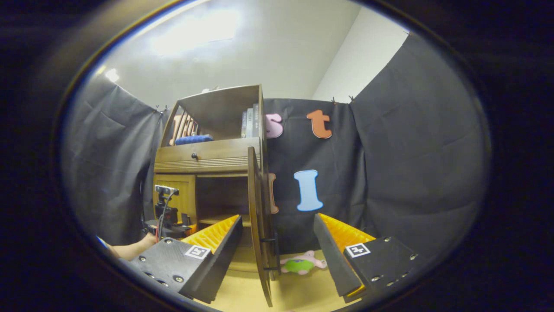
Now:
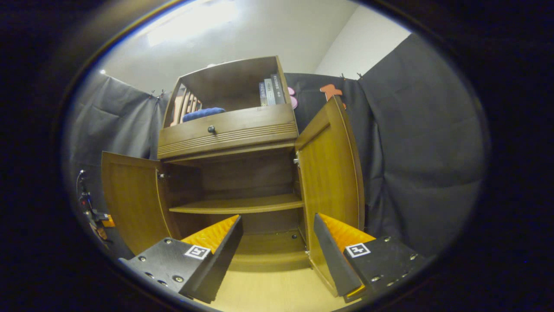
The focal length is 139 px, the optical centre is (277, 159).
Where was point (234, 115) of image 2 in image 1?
[213, 145]
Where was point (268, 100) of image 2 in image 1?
[247, 130]
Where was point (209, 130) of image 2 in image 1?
[193, 156]
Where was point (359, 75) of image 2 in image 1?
[351, 98]
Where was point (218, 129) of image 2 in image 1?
[199, 156]
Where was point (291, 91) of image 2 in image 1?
[279, 118]
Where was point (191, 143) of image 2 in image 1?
[179, 165]
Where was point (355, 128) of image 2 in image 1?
[338, 154]
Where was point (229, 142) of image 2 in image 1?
[205, 168]
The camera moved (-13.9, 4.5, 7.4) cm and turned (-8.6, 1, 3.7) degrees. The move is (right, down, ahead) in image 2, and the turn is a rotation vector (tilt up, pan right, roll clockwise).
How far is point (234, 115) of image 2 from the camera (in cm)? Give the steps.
In image 1: (213, 145)
Lens distortion: too large to triangulate
Estimated depth ≈ 44.9 cm
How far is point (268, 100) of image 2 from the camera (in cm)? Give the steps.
In image 1: (247, 130)
Lens distortion: too large to triangulate
Estimated depth ≈ 57.5 cm
